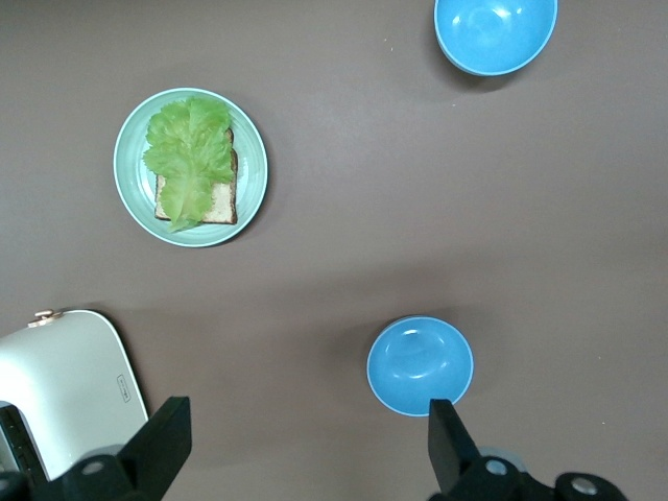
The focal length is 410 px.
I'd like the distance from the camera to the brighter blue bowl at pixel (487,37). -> Approximately 49.3 centimetres.
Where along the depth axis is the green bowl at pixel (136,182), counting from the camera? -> Roughly 52.4 centimetres from the viewpoint.
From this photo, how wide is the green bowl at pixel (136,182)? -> Probably around 19.7 centimetres.
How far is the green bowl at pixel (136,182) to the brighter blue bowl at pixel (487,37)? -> Around 48.0 centimetres, point to point.
